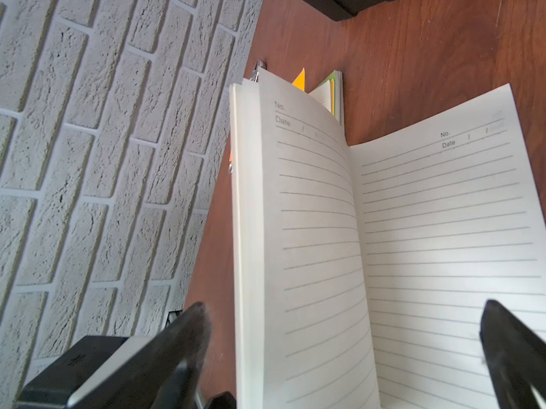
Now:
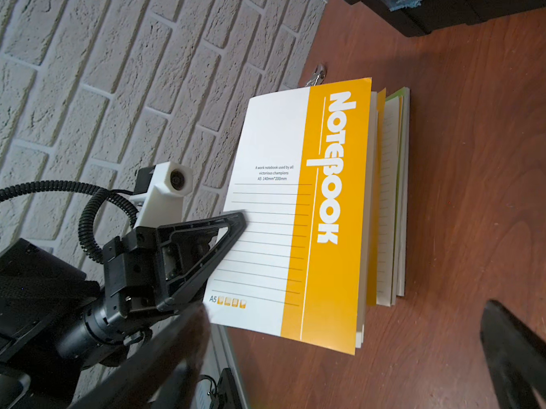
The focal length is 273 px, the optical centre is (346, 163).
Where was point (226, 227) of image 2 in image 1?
moved
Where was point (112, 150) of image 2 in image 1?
[27, 176]
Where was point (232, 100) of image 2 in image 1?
[169, 108]
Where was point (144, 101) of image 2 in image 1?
[62, 117]
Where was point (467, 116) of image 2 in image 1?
[394, 90]
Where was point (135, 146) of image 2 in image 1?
[56, 168]
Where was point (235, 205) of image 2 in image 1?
moved
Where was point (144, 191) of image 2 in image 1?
moved
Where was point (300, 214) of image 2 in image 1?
moved
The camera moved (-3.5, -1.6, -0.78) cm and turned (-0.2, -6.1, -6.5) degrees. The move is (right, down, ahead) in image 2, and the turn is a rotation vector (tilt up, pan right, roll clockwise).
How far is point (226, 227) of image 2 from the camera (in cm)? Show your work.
Match in image 1: it moved, so can't triangulate
Depth ≈ 25.1 cm
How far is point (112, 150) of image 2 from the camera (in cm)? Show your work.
Match in image 1: (27, 176)
Lens distortion: small
Without the rotation = (27, 176) rotated by (0.2, 6.1, 6.5) degrees = (89, 143)
Parallax in x = 89 − 112 = -23 px
Pixels from centre = 89 − 346 = -257 px
Depth = (focal length × move right − pixels from centre × move ahead) ÷ parallax = (273 × (-3.5) − (-257) × (-0.78)) ÷ (-23) = (-955.5 − 200.46) ÷ (-23) = -1155.96 ÷ (-23) = 50.3 cm
